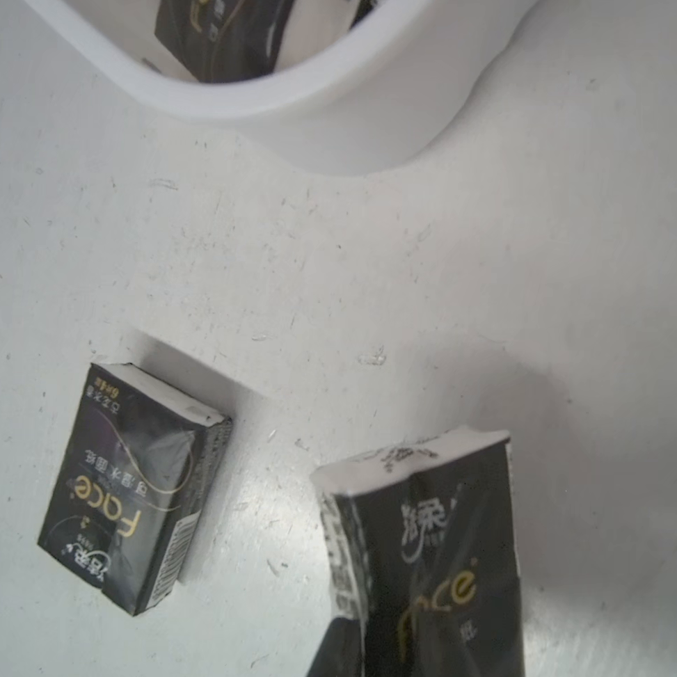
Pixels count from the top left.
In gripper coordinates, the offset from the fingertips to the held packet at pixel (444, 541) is 1.5 cm right, 1.8 cm up and 0.5 cm forward.
